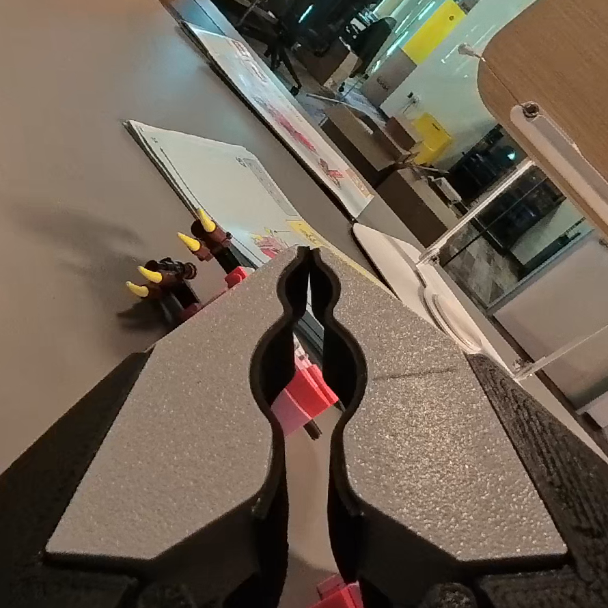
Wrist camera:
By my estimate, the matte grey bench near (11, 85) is 24.8 centimetres from the camera.
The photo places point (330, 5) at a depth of 363.9 centimetres.
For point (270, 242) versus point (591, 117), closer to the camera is point (270, 242).
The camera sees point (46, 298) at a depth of 18.3 centimetres.
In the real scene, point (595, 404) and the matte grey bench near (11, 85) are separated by 433.1 centimetres, point to point.
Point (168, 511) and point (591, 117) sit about 46.3 centimetres from each other.
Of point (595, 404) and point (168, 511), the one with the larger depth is point (595, 404).
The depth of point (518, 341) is 403.8 centimetres.
